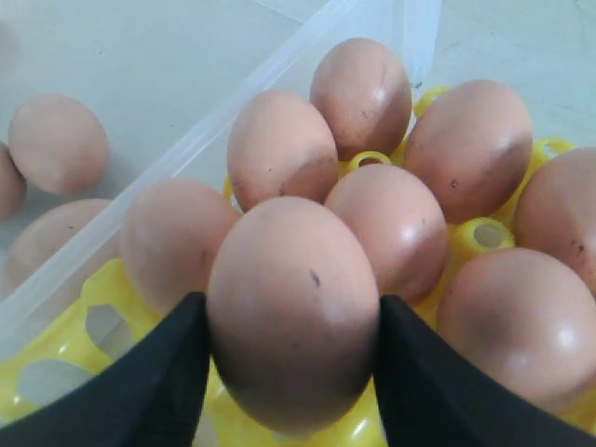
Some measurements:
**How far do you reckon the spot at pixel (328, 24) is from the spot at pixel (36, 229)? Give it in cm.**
15.6

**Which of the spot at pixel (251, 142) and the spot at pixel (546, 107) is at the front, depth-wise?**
spot at pixel (251, 142)

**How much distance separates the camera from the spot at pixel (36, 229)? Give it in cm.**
19.3

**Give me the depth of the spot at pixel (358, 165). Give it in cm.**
17.7

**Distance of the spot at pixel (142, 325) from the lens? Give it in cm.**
14.8

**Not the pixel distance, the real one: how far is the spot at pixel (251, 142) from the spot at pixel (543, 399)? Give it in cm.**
11.3

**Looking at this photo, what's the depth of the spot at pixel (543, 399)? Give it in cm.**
10.5

